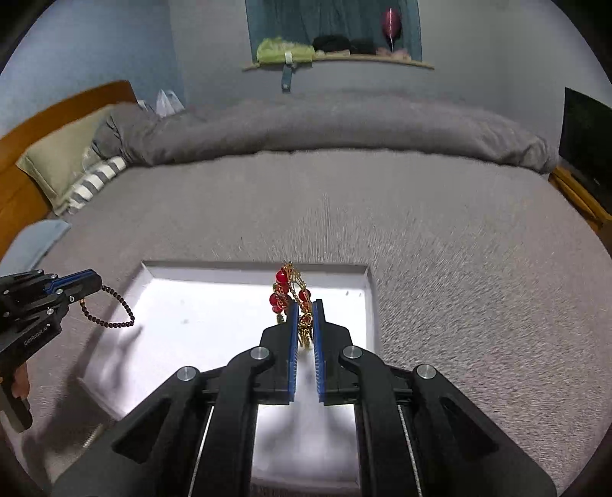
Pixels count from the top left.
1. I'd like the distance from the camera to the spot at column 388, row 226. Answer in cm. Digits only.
30.9
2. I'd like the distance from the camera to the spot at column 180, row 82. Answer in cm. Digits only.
155.9
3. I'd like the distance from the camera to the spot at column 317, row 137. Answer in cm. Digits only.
53.9
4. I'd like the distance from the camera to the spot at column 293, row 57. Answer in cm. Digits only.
140.6
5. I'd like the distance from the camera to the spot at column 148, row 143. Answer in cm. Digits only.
66.1
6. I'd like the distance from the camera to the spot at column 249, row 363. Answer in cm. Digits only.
7.3
